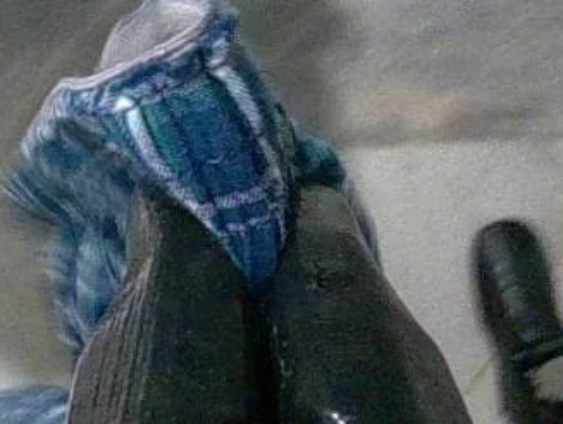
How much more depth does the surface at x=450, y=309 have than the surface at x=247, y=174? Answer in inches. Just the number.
23.5
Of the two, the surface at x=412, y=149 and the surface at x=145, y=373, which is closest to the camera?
surface at x=145, y=373
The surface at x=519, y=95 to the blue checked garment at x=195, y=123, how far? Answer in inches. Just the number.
25.5
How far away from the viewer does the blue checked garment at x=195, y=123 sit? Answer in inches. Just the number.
2.8
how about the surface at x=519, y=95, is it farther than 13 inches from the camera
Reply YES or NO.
YES
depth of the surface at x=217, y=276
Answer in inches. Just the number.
2.7
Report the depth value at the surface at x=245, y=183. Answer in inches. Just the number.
2.9
